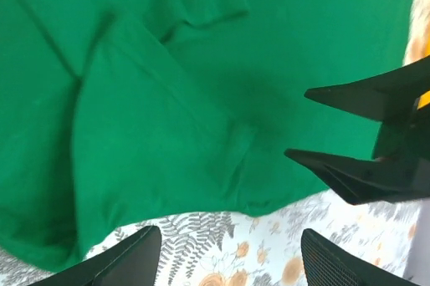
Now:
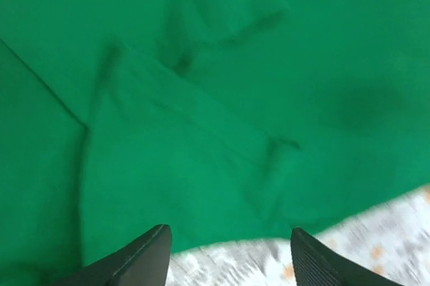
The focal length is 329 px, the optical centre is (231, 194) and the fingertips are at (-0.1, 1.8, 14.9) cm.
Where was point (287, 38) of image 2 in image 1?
[244, 35]
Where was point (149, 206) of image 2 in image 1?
[127, 166]
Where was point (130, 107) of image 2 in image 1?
[120, 67]
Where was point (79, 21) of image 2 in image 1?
out of view
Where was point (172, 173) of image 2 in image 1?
[149, 137]
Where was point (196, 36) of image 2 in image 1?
[180, 15]
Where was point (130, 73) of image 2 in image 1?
[123, 35]
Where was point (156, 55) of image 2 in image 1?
[145, 26]
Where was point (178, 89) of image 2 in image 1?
[161, 58]
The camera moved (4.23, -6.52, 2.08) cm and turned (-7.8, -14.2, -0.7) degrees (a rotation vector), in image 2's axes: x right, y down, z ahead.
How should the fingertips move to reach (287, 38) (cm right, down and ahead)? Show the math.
Same point in image 1: (244, 35)
Lens distortion: small
Corrected for the turn = (244, 35) rotated by (7.8, 14.2, 0.7) degrees = (336, -33)
Parallax in y = -33 - 38 = -71 px
Pixels from centre = -33 - 194 = -227 px
Depth = (focal length * move down - pixels from centre * move ahead) / parallax = (329 * (-6.52) - (-227) * 2.08) / (-71) = (-2145.08 - (-472.16)) / (-71) = -1672.92 / (-71) = 23.6 cm
Right of the camera ~ 4.1 cm
Down from the camera ~ -11.4 cm
From the fingertips = (right, down, depth) - fingertips = (4.1, -11.4, 23.6) - (-0.1, 1.8, 14.9) = (4.2, -13.2, 8.7) cm
If I closed now, would that point be between the fingertips? no
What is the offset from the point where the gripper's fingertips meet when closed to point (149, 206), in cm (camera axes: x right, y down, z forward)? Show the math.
Same point in image 1: (127, 166)
Lens distortion: small
Corrected for the turn = (127, 166) rotated by (7.8, 14.2, 0.7) degrees = (211, 121)
Parallax in y = 121 - 206 = -85 px
Pixels from centre = 121 - 194 = -73 px
Depth = (focal length * move down - pixels from centre * move ahead) / parallax = (329 * (-6.52) - (-73) * 2.08) / (-85) = (-2145.08 - (-151.84)) / (-85) = -1993.24 / (-85) = 23.4 cm
Right of the camera = (x - centre x) * depth / focal length = (149 - 231) * 23.4 / 329 = -5.8 cm
Down from the camera = (y - centre y) * depth / focal length = (206 - 194) * 23.4 / 329 = 0.9 cm
From the fingertips = (right, down, depth) - fingertips = (-5.8, 0.9, 23.4) - (-0.1, 1.8, 14.9) = (-5.7, -0.9, 8.5) cm
If I closed now, would that point be between the fingertips? no
